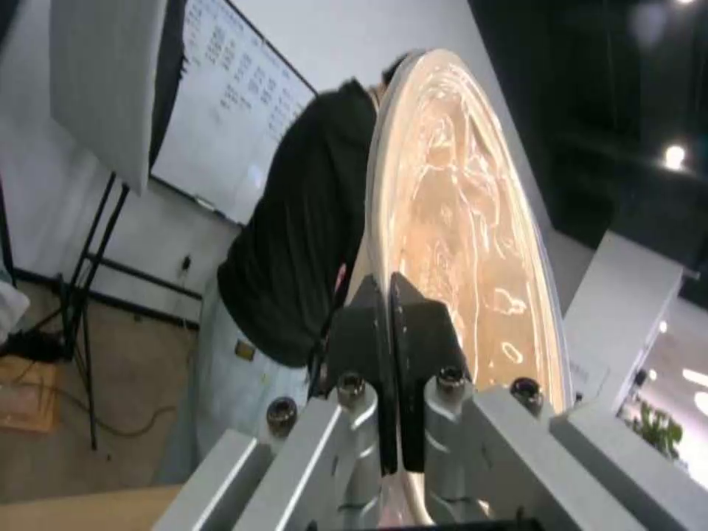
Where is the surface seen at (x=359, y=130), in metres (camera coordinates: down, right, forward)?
(-0.249, 0.017, 0.850)

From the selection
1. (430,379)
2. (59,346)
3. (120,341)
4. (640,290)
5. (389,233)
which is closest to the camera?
(430,379)

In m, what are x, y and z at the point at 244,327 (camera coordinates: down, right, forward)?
(0.104, -0.270, 0.898)

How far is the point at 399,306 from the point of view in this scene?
12.7 cm

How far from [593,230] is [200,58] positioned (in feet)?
15.03

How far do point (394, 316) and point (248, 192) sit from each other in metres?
2.57

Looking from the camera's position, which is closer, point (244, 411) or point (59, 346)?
point (244, 411)

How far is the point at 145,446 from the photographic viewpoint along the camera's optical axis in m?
1.79

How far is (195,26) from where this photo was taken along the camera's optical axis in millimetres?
2066

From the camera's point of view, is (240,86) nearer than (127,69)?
No

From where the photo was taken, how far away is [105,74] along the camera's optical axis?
120.9 cm

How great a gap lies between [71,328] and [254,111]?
4.667ft

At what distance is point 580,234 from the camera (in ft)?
14.75

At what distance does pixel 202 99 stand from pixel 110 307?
121.5 centimetres

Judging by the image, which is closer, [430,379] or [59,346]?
[430,379]

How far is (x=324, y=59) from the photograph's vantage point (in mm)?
2588

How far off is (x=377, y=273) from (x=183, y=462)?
108.6cm

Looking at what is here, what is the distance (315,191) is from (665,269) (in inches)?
179.55

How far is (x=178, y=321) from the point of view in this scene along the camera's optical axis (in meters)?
2.69

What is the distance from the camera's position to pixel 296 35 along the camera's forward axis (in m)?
2.44

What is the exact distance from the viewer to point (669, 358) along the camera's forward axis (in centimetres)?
416.3

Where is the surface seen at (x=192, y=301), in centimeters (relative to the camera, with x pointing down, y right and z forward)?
(16.8, -119.8, 269.1)

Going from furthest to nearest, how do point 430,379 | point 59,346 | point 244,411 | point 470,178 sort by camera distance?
point 59,346, point 244,411, point 470,178, point 430,379
